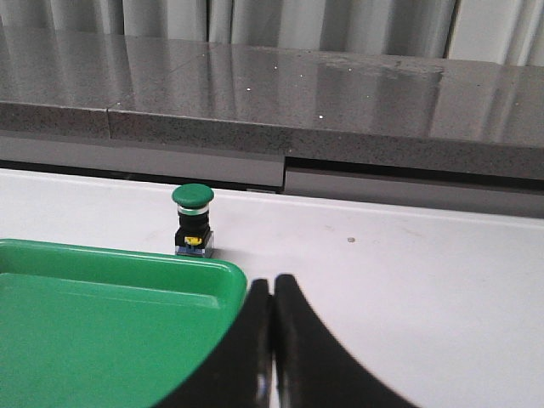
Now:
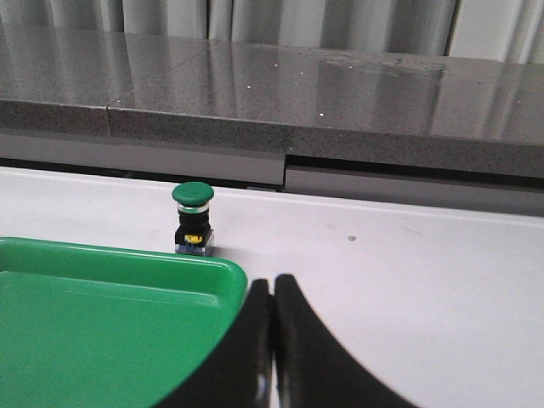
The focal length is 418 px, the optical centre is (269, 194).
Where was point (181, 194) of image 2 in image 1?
[181, 196]
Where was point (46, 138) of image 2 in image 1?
[46, 141]
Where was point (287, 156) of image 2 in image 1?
[287, 158]
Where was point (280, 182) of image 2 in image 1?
[280, 184]
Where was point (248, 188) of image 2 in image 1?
[248, 190]
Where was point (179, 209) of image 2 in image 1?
[179, 211]
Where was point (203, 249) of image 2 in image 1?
[203, 251]
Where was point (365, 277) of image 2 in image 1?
[365, 279]
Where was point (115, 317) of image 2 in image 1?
[115, 318]
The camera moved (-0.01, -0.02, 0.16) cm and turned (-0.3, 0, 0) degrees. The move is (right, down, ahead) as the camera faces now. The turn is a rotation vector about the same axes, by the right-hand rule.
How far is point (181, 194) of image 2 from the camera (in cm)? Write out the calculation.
Same point in image 1: (181, 196)
Lens distortion: small
With the camera's turn undone = (181, 196) rotated by (0.3, 0, 0) degrees = (181, 194)
Shift in x = 181 − 181 = 0 px, too small to triangulate
Depth ≈ 37.9 cm
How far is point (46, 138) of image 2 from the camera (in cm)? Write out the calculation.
Same point in image 1: (46, 141)
Lens distortion: small
With the camera's turn undone = (46, 141) rotated by (0.3, 0, 0) degrees = (46, 139)
Shift in y = 139 − 138 = 1 px, too small to triangulate
Depth ≈ 55.6 cm
